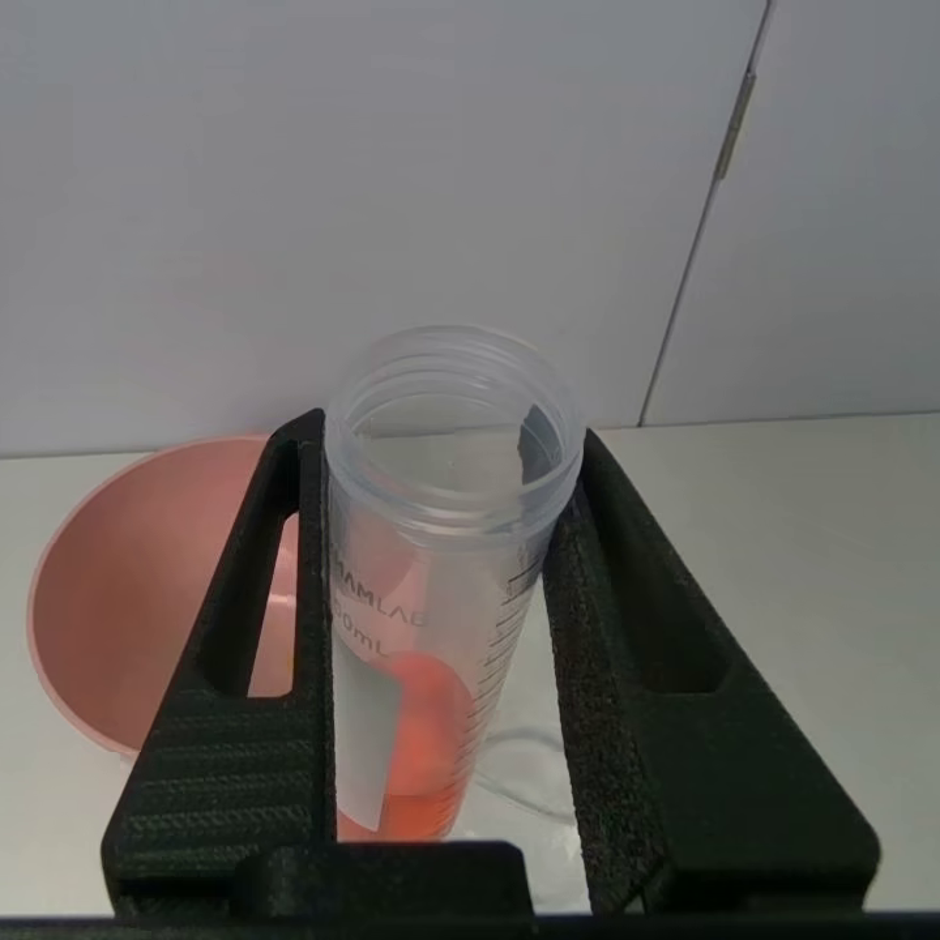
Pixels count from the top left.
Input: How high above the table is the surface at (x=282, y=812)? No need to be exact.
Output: Its height is 28 cm.
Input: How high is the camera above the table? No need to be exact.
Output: The camera is at 35 cm.
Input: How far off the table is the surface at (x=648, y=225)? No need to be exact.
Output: It's 13 cm up.
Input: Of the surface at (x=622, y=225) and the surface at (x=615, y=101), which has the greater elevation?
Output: It's the surface at (x=615, y=101).
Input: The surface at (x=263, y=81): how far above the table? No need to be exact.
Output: Its height is 20 cm.
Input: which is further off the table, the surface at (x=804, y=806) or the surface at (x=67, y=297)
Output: The surface at (x=804, y=806) is higher.
